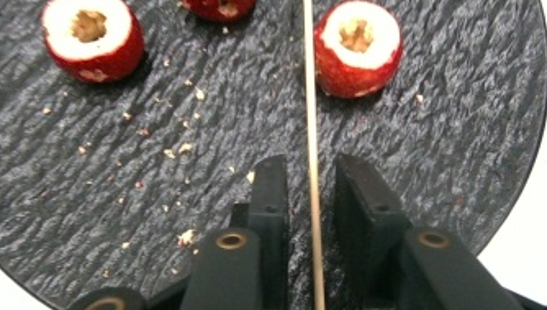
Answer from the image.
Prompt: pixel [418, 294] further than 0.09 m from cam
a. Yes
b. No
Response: b

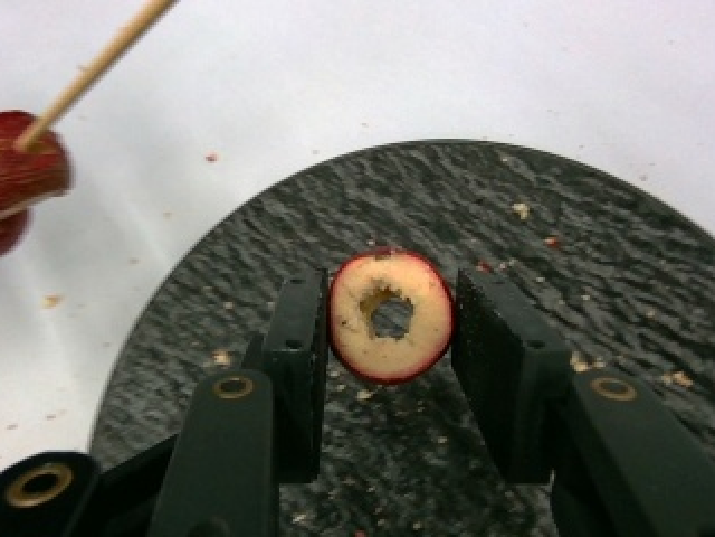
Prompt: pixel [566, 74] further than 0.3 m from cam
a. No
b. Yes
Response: a

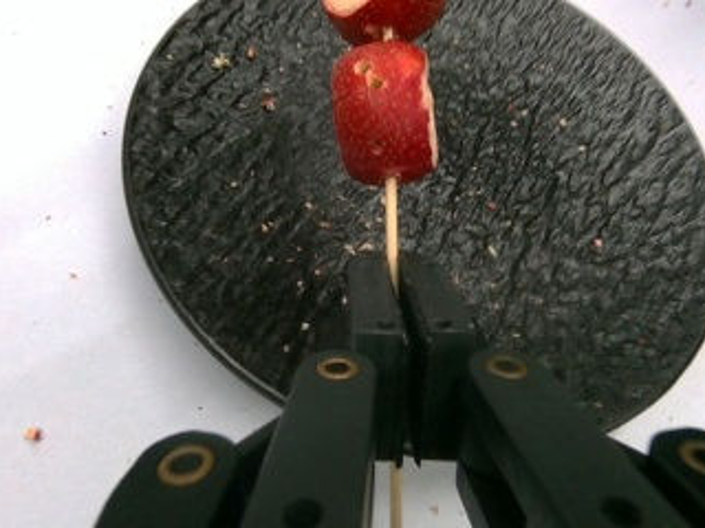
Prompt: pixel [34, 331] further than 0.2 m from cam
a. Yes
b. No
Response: b

